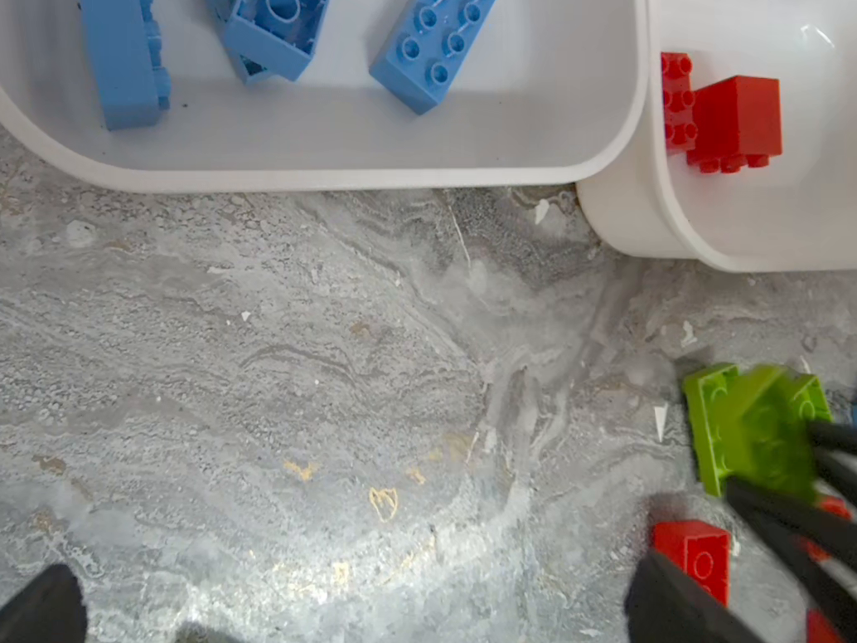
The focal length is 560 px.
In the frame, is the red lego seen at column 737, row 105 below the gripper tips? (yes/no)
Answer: No.
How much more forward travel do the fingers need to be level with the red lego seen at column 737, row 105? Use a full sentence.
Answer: The gripper's remaining advance to be level with the red lego seen at column 737, row 105 is 22.8 cm.
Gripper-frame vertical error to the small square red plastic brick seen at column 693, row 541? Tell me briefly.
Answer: It's 15.8 cm down.
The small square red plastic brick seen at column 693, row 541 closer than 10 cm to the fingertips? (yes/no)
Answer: no
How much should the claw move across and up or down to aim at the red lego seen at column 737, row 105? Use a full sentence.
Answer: Relative to where the gripper currently aims, the red lego seen at column 737, row 105 lies 19.7 cm right and 2.9 cm up.
